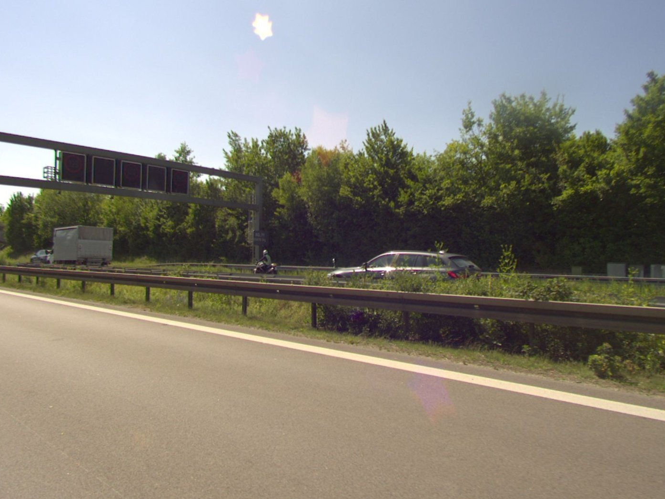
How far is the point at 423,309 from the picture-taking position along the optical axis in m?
7.36

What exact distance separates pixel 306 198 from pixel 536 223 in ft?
59.4

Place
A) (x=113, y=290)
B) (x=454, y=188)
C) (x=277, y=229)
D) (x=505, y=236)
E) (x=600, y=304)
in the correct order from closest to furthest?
(x=600, y=304)
(x=113, y=290)
(x=505, y=236)
(x=454, y=188)
(x=277, y=229)

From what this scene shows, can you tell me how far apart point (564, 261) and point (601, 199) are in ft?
14.8

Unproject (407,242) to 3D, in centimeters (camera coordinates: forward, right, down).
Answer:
(3384, 528, -46)

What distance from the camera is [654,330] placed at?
5.61 meters

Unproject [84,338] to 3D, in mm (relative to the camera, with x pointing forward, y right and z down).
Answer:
(30587, -16111, 5585)

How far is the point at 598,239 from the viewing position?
26810 millimetres

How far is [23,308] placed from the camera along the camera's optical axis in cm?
1258

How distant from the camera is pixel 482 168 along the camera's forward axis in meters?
34.2

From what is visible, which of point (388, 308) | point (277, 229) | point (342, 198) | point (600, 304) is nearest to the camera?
point (600, 304)

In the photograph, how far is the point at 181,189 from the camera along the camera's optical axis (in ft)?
117

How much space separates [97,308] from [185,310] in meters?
2.43

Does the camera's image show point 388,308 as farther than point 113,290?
No

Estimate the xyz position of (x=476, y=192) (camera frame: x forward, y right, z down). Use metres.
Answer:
(29.75, 8.92, -3.46)

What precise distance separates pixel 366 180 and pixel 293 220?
24.4 ft

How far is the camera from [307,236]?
132 ft

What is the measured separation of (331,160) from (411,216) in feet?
32.5

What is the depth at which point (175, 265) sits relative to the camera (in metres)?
52.3

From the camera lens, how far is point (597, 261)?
2625 cm

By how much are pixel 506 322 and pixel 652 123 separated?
23326 mm

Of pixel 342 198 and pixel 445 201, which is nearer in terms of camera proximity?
pixel 445 201
